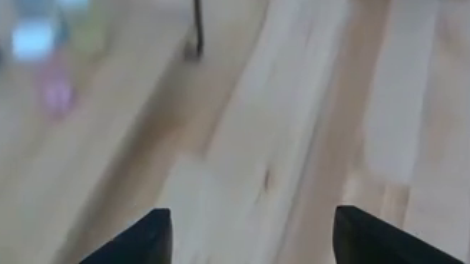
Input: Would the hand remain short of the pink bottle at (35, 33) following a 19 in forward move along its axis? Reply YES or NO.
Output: NO
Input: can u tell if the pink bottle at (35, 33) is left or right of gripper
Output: left
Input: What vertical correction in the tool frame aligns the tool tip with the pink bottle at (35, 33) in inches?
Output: up: 0.9 in
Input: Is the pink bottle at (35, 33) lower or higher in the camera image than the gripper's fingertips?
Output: higher
